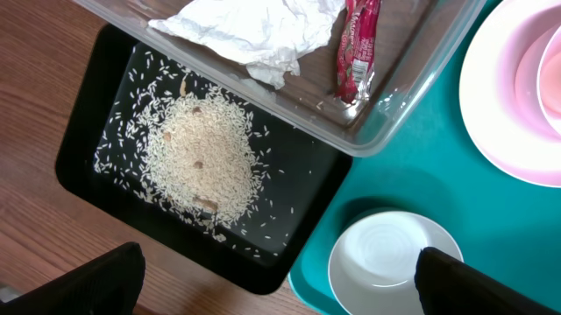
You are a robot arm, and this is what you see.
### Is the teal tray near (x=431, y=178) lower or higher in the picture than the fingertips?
Higher

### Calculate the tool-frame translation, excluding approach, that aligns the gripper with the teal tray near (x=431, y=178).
Right 15.2 cm / down 7.6 cm

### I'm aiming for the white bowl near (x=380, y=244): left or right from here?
Right

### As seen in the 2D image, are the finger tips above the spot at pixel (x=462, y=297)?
Yes

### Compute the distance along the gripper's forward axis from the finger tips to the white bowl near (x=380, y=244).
16.0 cm

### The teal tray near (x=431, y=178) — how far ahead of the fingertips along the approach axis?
18.0 cm

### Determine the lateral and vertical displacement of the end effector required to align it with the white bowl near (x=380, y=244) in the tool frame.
Right 10.4 cm / down 14.7 cm

